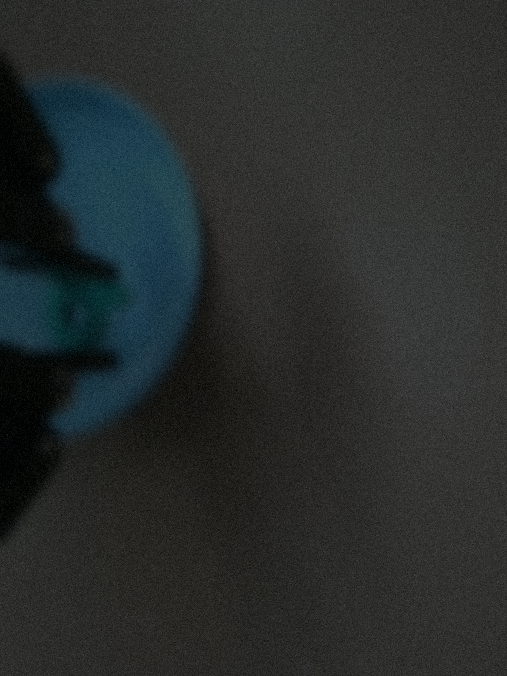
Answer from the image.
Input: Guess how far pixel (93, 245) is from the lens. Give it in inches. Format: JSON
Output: {"answer_in": 9}
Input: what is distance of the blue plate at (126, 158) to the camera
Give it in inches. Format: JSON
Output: {"answer_in": 9}
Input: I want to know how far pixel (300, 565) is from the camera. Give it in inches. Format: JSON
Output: {"answer_in": 8}
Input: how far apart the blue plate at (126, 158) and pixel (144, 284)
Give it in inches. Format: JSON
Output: {"answer_in": 3}
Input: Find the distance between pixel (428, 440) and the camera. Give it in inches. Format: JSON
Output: {"answer_in": 8}
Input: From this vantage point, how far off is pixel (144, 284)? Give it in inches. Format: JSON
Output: {"answer_in": 9}
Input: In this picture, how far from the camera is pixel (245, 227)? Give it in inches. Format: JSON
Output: {"answer_in": 9}
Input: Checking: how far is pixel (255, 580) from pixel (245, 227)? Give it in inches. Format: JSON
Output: {"answer_in": 7}
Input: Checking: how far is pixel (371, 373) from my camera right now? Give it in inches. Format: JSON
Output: {"answer_in": 8}
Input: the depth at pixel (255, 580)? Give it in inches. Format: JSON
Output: {"answer_in": 9}
